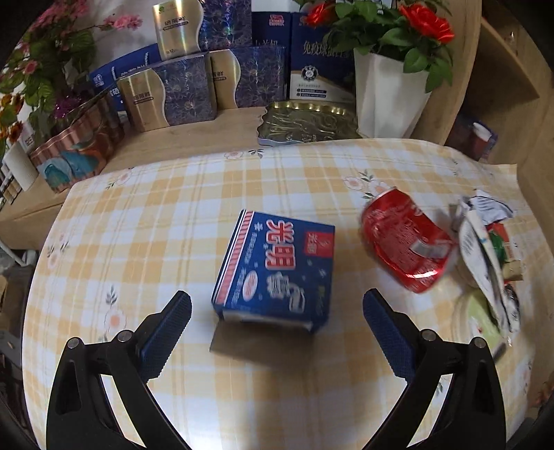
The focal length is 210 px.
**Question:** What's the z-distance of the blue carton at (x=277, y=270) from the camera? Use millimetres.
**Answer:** 150mm

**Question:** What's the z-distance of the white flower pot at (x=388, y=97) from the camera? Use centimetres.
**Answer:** 28.7cm

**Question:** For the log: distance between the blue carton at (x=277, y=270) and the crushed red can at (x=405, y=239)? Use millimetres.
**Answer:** 122mm

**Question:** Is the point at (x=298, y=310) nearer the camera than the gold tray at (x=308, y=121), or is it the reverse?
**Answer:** the point at (x=298, y=310)

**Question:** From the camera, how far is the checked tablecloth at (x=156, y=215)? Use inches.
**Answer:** 9.0in

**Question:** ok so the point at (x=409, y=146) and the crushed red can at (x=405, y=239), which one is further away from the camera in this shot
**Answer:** the point at (x=409, y=146)

